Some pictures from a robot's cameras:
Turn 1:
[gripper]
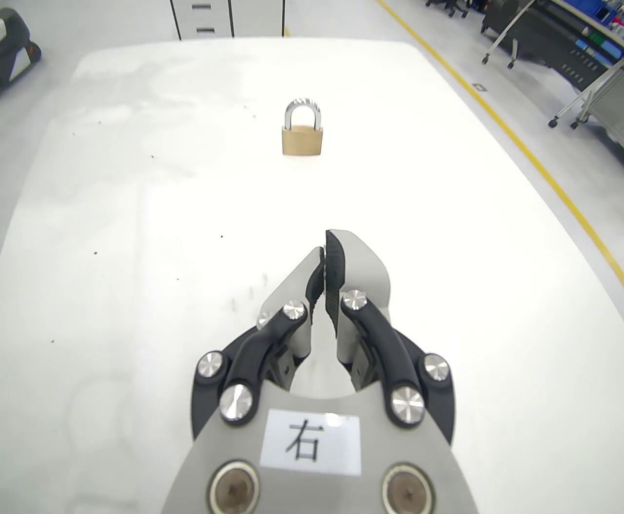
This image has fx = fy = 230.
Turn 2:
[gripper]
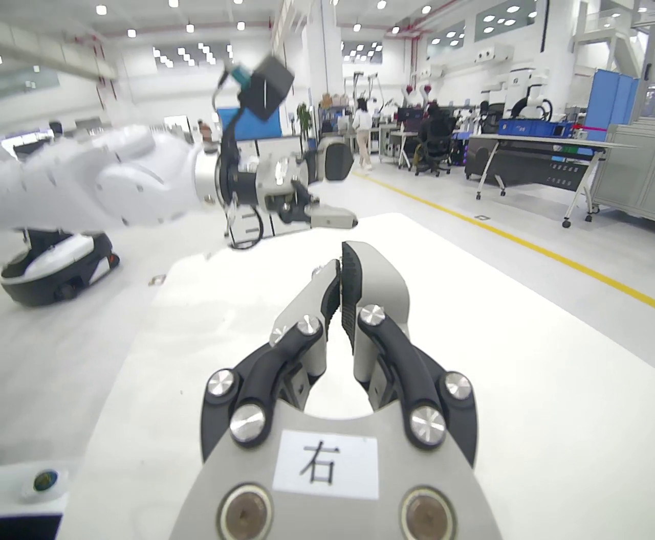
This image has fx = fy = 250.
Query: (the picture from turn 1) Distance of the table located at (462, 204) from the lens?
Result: 26.0 cm
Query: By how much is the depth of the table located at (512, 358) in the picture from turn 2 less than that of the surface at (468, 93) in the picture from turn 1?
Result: 157.7 cm
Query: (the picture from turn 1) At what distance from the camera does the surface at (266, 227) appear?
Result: 22.1 cm
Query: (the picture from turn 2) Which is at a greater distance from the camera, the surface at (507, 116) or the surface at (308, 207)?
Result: The surface at (507, 116)
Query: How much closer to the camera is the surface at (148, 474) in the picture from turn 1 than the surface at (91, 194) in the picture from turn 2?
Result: 12.8 cm
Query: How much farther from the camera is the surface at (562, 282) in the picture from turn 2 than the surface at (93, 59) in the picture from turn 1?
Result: 103.8 cm
